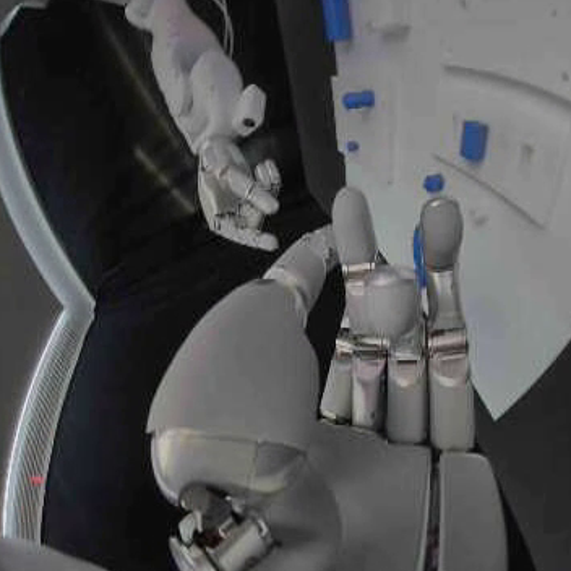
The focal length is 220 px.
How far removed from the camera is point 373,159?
27.6cm

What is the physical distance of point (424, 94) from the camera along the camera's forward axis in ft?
0.484

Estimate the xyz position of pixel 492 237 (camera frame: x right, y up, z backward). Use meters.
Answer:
(0.165, 0.034, -0.123)

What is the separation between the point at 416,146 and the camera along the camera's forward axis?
7.34 inches

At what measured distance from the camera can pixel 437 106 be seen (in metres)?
0.134

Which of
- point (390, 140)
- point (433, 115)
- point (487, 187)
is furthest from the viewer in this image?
point (390, 140)

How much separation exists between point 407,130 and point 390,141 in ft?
0.118

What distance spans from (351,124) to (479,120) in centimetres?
21.9

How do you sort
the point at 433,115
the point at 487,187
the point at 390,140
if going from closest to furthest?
the point at 487,187
the point at 433,115
the point at 390,140

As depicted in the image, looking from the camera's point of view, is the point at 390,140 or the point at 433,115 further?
the point at 390,140

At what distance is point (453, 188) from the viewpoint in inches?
6.07

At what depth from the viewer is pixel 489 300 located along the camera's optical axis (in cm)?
14.1

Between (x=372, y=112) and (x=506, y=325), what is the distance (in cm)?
24.3

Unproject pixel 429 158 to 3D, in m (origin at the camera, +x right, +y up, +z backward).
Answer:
(0.140, 0.105, -0.173)

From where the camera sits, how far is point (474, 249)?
0.147 m

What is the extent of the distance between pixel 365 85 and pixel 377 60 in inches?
1.19

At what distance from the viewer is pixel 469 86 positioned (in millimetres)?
98

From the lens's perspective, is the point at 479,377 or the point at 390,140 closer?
the point at 479,377

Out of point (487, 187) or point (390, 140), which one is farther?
point (390, 140)

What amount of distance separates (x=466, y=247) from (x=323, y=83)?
14.81 inches

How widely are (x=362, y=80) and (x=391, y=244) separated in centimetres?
19.5

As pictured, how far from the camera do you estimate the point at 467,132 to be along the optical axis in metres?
0.100

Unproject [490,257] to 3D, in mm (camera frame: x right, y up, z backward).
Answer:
(170, 22, -130)
